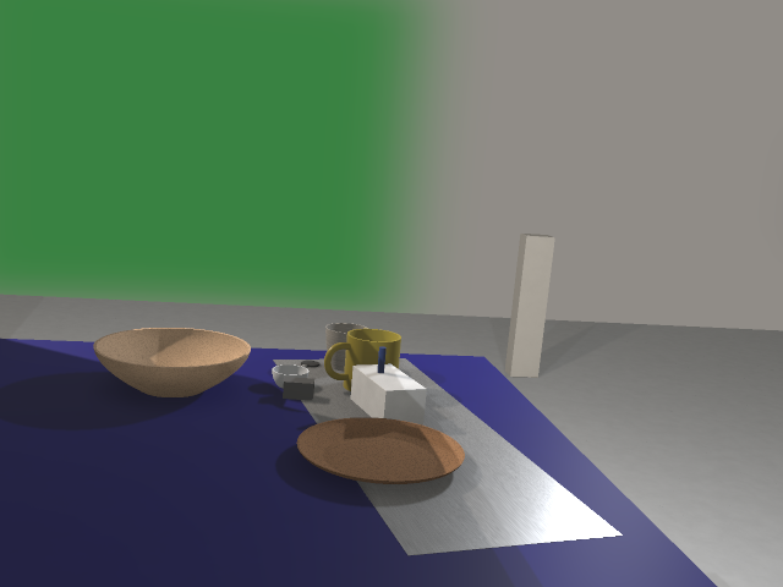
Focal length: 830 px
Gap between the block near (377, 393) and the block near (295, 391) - 2.0 inches
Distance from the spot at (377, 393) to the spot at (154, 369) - 10.8 inches
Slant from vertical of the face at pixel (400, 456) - 90 degrees
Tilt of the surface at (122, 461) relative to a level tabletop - 0 degrees
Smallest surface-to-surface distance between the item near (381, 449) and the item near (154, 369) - 6.1 inches
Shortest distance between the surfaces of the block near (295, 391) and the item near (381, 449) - 4.6 inches
